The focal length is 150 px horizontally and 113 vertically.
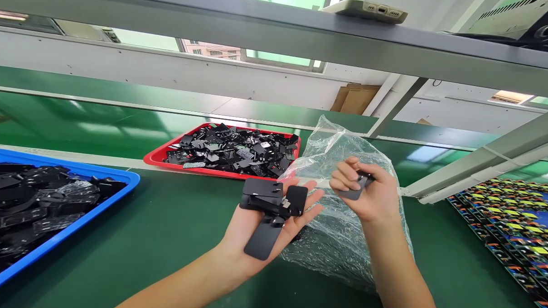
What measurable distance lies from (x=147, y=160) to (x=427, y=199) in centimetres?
85.0

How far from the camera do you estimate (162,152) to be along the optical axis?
0.513 meters

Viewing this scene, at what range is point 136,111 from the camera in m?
3.183

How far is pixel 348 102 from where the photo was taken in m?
1.860

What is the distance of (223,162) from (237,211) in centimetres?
30.6

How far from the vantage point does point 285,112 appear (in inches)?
67.45

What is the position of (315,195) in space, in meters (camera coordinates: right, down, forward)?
(0.061, 0.078, 0.204)

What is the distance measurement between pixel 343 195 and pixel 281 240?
111 mm

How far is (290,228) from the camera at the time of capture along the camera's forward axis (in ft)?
0.619

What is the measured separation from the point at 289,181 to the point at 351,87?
2.101 m

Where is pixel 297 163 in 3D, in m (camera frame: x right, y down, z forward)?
(0.079, 0.042, 0.464)

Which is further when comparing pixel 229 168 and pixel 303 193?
pixel 229 168

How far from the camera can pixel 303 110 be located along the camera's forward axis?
1.827 metres

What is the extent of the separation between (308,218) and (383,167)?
0.462 metres

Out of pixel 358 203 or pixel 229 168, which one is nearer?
pixel 358 203

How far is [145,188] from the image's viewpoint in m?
0.424

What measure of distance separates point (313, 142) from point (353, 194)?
1.117 ft

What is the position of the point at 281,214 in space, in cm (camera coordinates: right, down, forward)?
(1.1, 10.1, 18.7)

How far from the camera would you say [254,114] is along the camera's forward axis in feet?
5.021

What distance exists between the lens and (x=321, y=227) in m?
0.323
